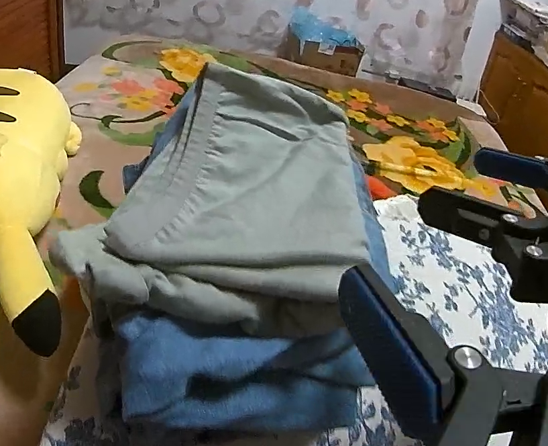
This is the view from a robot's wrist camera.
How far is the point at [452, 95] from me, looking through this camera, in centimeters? Roughly 207.8cm.
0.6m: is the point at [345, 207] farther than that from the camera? Nope
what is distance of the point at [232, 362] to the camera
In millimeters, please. Depth: 177mm.
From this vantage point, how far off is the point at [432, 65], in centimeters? 203.5cm.
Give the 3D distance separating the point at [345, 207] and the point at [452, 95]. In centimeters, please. Roughly 216.5cm in a straight line.
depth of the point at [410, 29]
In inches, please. Estimated at 75.4in.
